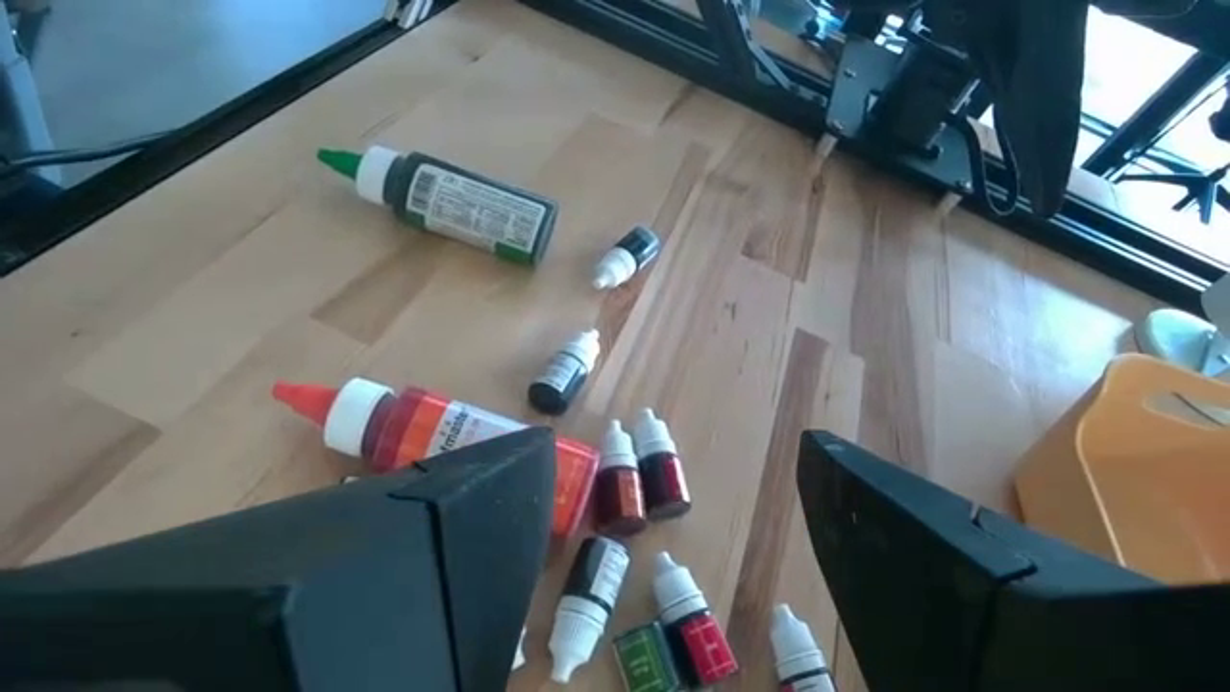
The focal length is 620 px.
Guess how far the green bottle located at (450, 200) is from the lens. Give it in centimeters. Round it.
30 cm or so.
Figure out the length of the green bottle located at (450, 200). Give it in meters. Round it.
Roughly 0.12 m at its longest.
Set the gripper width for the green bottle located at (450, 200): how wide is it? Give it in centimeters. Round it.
Somewhere near 3 cm.
